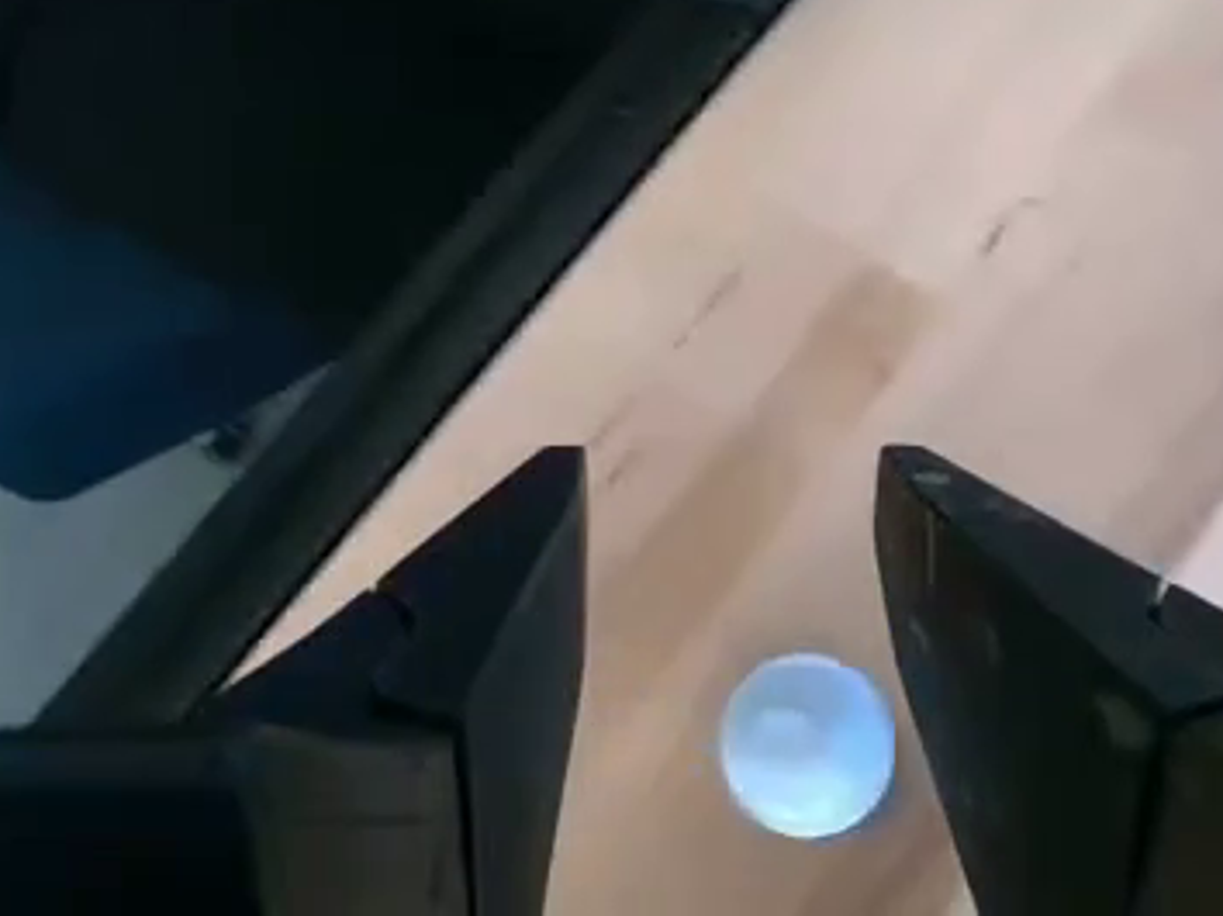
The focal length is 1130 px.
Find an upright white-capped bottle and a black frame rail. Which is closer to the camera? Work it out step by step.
Upright white-capped bottle: pixel (803, 734), depth ≈ 14.4 cm
Black frame rail: pixel (516, 264), depth ≈ 18.1 cm
Comparison: 14.4 < 18.1
Answer: upright white-capped bottle
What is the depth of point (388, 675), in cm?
6.3
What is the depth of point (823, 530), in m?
0.154
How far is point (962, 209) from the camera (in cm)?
16.6
